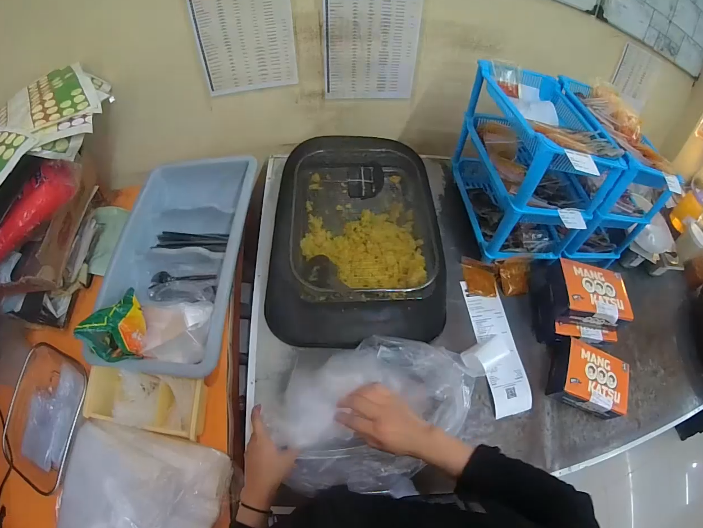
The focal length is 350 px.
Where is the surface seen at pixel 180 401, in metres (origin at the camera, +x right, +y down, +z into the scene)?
(-0.283, 0.226, 0.493)

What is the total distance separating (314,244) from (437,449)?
0.43 m

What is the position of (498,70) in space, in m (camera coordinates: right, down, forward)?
(0.303, -0.397, 0.581)

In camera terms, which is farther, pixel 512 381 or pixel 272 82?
pixel 272 82

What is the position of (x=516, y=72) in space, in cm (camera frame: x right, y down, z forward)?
(34.8, -40.4, 58.6)

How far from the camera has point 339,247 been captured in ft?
2.13

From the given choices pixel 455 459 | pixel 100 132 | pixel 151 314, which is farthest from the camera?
pixel 100 132

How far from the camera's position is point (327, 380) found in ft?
1.34

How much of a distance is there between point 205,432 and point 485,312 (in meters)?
0.56

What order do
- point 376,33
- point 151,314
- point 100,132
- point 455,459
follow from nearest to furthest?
point 455,459 → point 151,314 → point 376,33 → point 100,132

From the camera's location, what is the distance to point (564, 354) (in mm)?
545

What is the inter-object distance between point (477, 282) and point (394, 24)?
1.898 feet

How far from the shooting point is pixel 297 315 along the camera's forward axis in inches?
23.99

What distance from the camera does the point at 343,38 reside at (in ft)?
2.11

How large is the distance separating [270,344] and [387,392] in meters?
0.27

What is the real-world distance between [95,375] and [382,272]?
563 mm

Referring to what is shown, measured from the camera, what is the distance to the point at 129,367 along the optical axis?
48.0 centimetres

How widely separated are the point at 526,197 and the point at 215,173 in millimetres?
640

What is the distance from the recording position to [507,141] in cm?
62.2

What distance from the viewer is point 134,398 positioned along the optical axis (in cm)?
47.5

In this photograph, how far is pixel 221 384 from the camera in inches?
21.66

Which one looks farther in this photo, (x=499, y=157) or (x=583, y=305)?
(x=499, y=157)

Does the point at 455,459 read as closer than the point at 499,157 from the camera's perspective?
Yes
